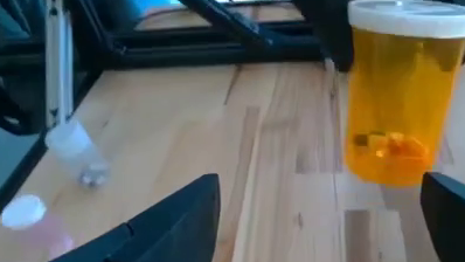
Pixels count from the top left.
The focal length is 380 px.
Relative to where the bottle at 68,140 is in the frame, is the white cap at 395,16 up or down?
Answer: up
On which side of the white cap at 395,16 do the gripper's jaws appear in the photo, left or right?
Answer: left
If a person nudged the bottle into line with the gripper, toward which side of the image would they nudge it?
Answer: right
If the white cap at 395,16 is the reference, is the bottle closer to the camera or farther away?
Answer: farther
